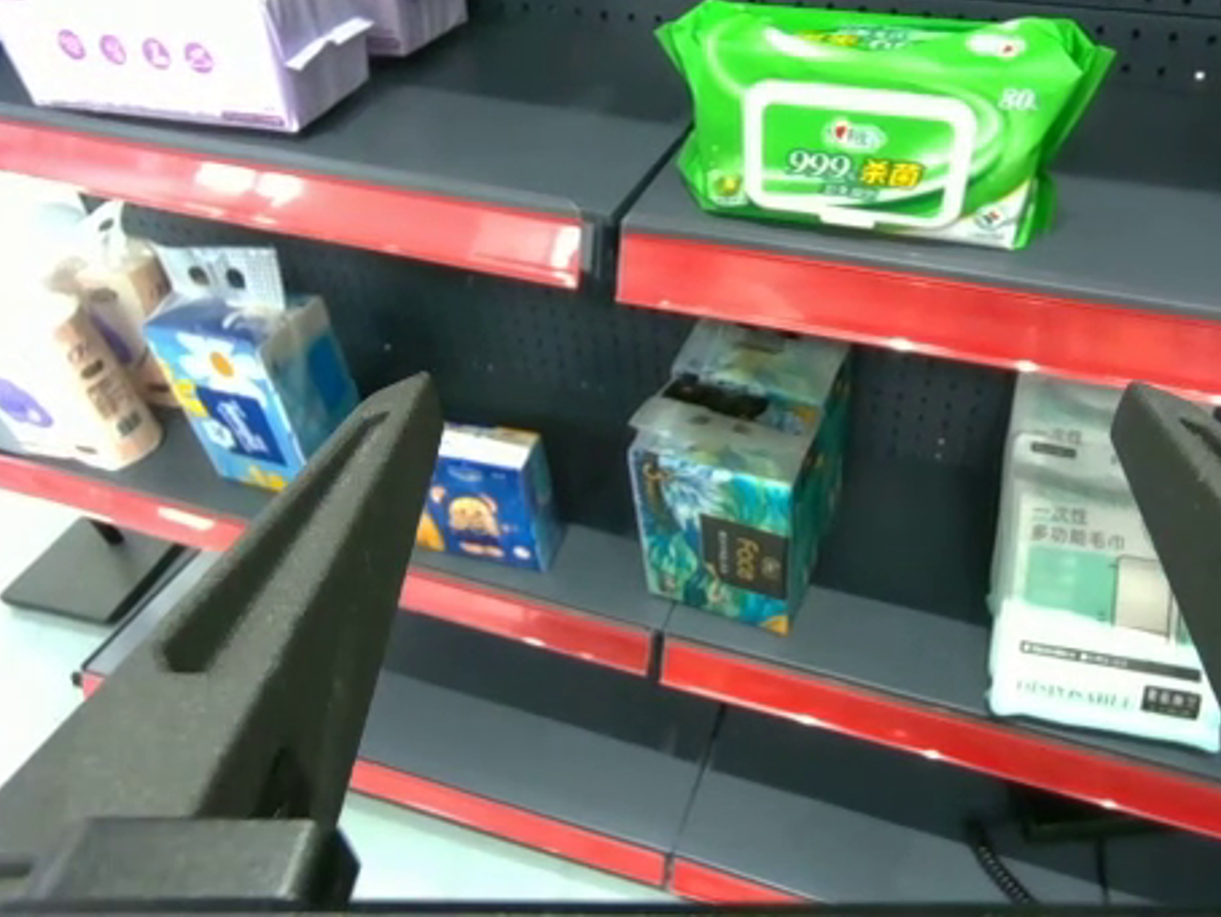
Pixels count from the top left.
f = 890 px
Along its longest axis, how long is the green wipes pack? around 18.4 centimetres
the green wipes pack, width About 10.7 centimetres, judging by the image.
